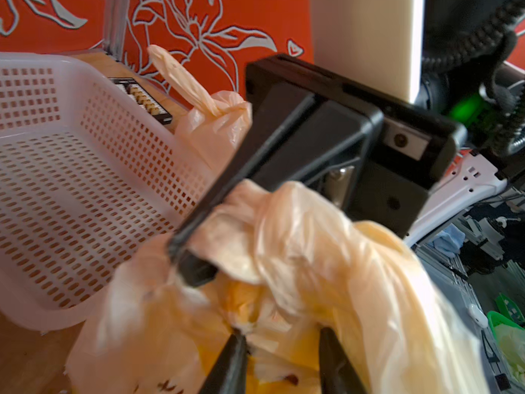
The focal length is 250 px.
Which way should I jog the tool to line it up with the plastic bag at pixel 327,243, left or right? right
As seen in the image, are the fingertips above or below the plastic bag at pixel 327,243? below
